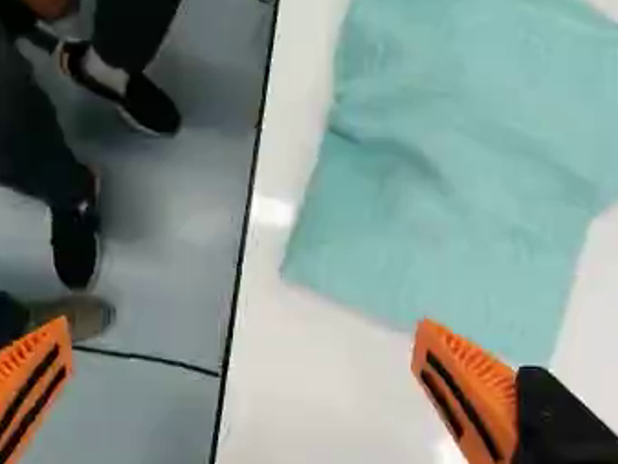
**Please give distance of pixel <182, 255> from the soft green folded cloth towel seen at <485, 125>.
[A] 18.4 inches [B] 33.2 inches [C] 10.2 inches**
B

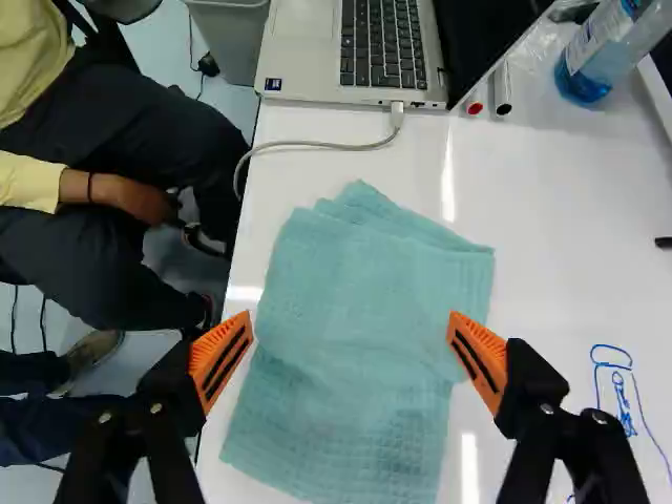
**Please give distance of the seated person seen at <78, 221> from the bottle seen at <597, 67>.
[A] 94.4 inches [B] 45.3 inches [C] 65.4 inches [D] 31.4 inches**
D

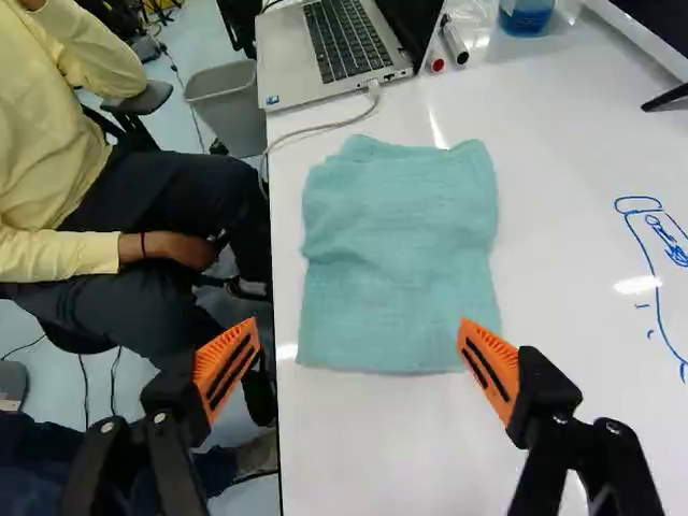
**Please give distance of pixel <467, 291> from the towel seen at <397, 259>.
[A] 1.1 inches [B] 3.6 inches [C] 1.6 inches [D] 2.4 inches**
D

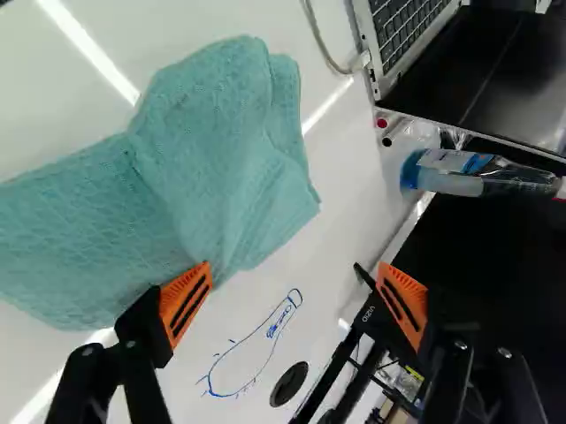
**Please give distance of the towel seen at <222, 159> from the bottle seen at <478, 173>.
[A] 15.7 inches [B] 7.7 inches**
A

